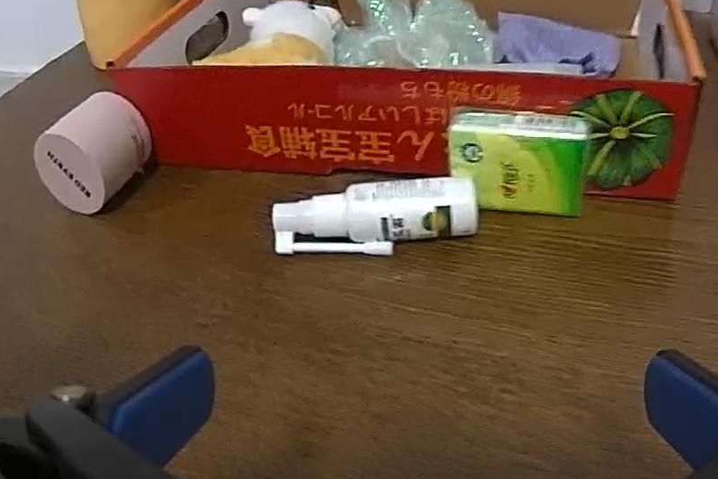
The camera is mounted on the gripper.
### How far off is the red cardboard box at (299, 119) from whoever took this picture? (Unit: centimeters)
34.5 centimeters.

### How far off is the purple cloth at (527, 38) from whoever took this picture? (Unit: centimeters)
43.6 centimeters.

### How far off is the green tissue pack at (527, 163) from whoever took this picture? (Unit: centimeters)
31.1 centimeters.

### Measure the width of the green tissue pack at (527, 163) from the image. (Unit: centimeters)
6.6 centimeters.

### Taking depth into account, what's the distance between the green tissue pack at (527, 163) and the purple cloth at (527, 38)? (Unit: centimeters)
15.6 centimeters.

